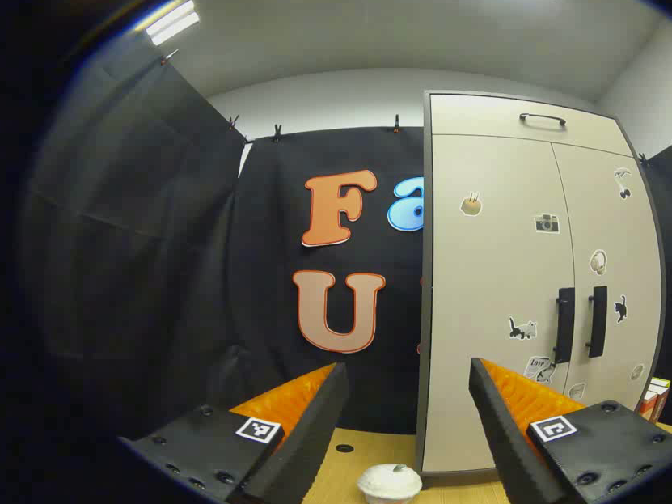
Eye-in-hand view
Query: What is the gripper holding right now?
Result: The gripper isn't holding anything; its fingers are open and apart.
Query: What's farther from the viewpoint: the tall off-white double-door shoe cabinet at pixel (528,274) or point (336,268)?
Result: point (336,268)
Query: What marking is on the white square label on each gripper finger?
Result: A black-and-white square tag pattern
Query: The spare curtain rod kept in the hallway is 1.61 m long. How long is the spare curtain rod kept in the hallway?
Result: 1.61 m
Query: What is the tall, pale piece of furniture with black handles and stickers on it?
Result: A cabinet
